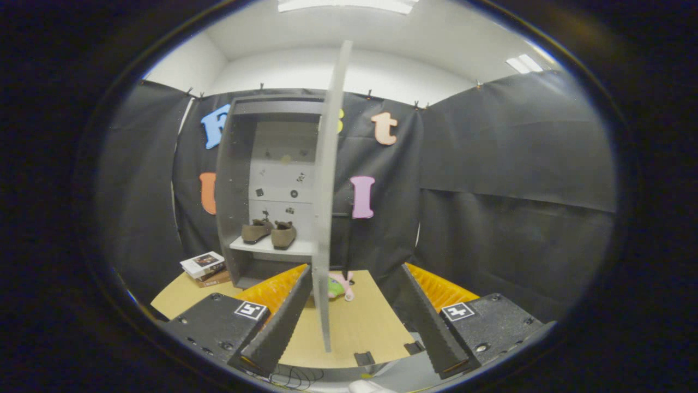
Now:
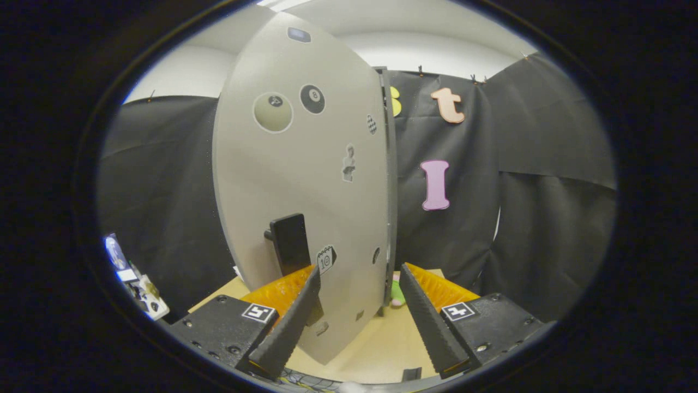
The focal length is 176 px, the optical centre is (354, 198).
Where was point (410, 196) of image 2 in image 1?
[339, 206]
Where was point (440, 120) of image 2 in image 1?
[373, 141]
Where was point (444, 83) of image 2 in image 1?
[387, 107]
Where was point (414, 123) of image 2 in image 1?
[350, 142]
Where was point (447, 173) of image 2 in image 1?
[373, 187]
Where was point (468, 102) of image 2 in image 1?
[403, 127]
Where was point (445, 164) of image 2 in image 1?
[371, 179]
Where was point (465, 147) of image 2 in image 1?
[393, 166]
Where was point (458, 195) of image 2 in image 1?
[382, 207]
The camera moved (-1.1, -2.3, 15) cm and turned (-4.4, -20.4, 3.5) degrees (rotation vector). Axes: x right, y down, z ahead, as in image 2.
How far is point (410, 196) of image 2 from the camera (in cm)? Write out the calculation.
In image 1: (339, 206)
Lens distortion: small
With the camera's turn undone = (339, 206) rotated by (4.4, 20.4, -3.5) degrees = (403, 191)
Disparity in x = 403 - 410 = -7 px, too small to triangulate
Estimated depth: about 90.3 cm
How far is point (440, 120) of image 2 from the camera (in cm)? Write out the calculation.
In image 1: (373, 141)
Lens distortion: too large to triangulate
Estimated depth: about 79.5 cm
